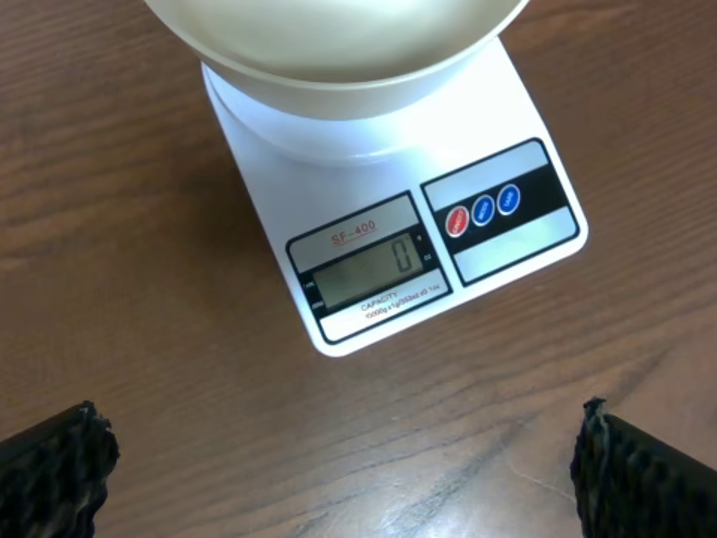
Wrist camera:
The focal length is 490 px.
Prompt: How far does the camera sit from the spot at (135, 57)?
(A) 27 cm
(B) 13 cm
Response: A

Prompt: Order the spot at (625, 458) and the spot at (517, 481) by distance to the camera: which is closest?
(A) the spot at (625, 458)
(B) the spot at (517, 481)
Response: A

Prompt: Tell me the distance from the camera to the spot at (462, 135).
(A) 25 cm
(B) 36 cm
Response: A

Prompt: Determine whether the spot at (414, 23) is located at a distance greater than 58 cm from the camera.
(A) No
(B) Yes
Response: A

